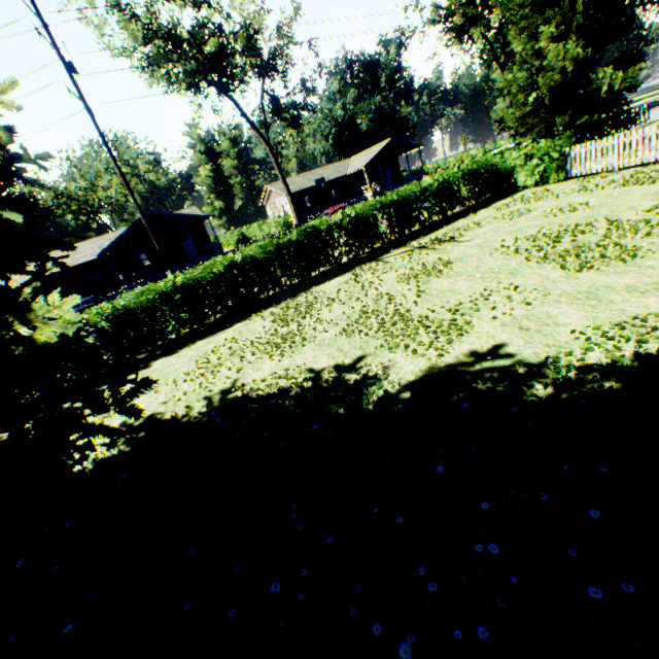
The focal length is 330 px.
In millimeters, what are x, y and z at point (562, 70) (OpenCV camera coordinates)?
(12497, -13877, 17656)

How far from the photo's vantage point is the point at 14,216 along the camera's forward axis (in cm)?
621

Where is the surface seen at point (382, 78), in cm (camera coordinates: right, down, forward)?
(909, -4297, 5647)

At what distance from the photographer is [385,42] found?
5847 cm

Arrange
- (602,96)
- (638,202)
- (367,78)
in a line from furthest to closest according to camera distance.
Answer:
(367,78) > (602,96) > (638,202)

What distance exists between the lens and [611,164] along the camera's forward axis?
13.4m

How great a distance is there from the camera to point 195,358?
9.32 metres

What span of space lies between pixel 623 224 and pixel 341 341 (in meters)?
7.52

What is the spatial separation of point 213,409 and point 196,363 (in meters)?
2.89

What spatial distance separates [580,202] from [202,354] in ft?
43.4

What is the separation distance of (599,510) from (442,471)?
4.13 feet

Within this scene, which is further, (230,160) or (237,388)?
(230,160)

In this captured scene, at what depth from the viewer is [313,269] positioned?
1332 centimetres

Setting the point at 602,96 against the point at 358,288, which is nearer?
the point at 358,288

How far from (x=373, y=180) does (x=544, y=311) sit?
5102 centimetres

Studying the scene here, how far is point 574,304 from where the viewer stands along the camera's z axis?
5.56m

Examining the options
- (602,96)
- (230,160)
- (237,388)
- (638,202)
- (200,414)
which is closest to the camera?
(200,414)

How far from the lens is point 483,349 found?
205 inches

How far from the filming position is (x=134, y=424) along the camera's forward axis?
22.3 ft

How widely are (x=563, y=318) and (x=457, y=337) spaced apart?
1615 mm

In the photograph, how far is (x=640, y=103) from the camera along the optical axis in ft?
157

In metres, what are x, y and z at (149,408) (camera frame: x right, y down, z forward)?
(-3.97, 1.74, 7.28)

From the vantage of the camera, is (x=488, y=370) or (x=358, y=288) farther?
(x=358, y=288)
